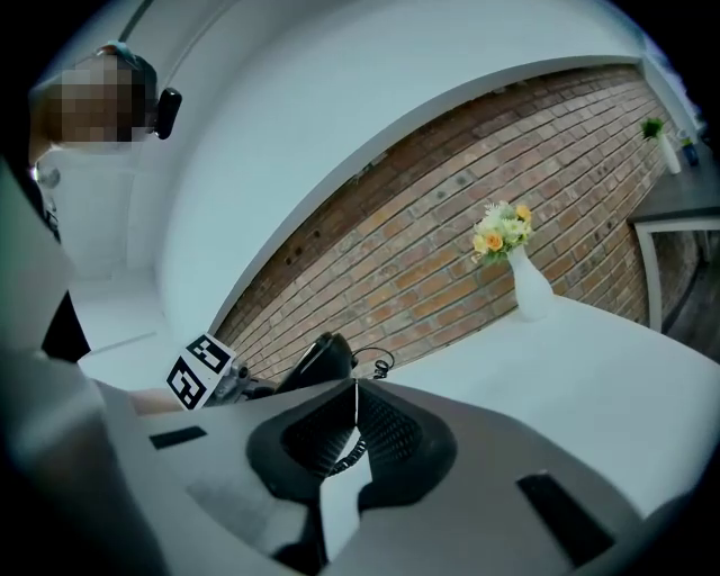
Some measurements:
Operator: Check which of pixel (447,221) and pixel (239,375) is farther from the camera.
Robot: Pixel (447,221).
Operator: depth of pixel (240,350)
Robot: 100.9cm.
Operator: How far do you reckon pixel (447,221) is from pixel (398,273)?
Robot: 23.3cm.
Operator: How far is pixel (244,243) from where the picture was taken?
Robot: 61.1cm.
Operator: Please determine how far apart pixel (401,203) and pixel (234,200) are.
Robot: 70.1cm.
